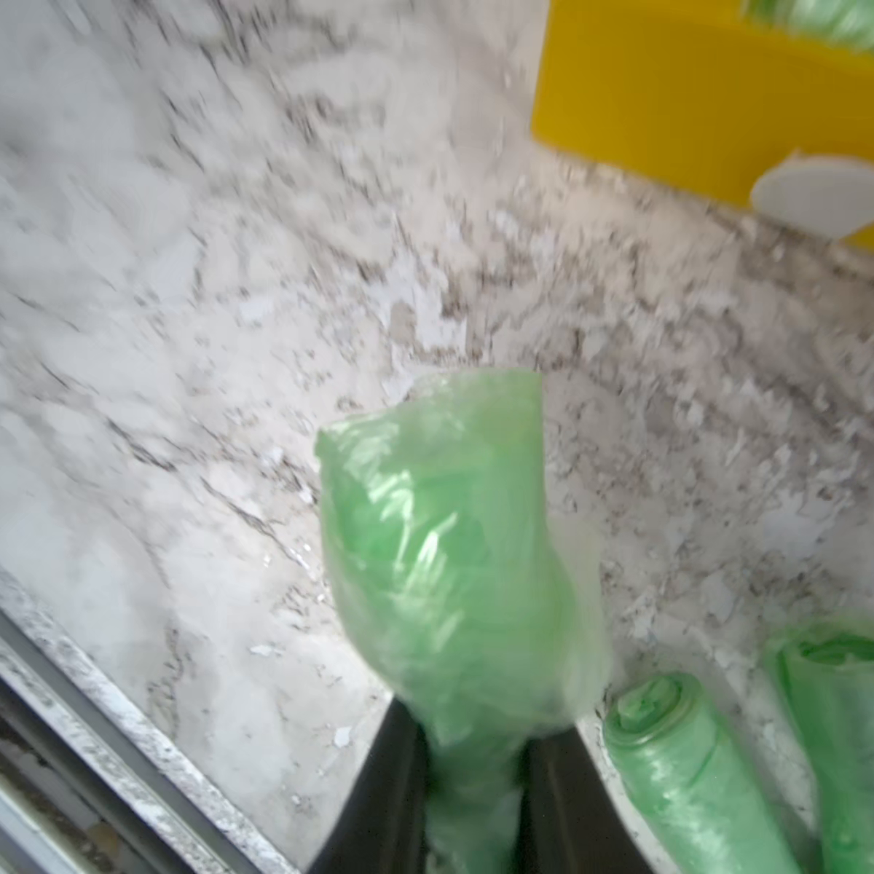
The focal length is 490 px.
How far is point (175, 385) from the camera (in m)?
0.18
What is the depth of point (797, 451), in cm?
18.3
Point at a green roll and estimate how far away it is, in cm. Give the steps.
Position in the image: (671, 744)
Edges: (644, 816), (748, 764)
Span in pixels = √((748 − 644)² + (816 − 764)²) = 116 px
Real span ≈ 3.7 cm
Distance = focal length × real span / span in pixels = 490 × 3.7 / 116 = 15.6 cm
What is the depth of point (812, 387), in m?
0.18
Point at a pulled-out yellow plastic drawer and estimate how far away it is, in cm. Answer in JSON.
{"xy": [686, 95], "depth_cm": 13.6}
